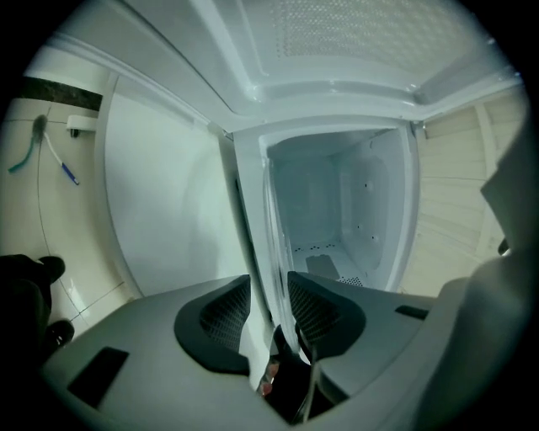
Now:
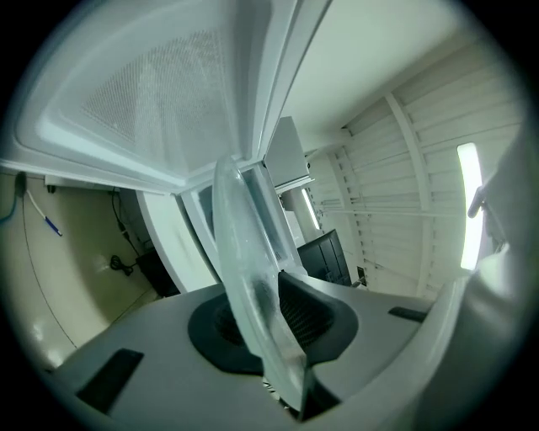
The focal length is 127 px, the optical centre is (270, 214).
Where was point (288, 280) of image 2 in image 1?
on the gripper
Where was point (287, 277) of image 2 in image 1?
on the gripper
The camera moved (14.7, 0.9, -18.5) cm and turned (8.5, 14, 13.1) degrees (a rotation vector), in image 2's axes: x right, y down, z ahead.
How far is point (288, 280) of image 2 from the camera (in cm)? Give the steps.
Same point in image 1: it moves with the camera, so can't triangulate
Depth by eye ≈ 8.8 cm
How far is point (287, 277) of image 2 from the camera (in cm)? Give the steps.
Same point in image 1: it moves with the camera, so can't triangulate
Depth by eye ≈ 9.2 cm
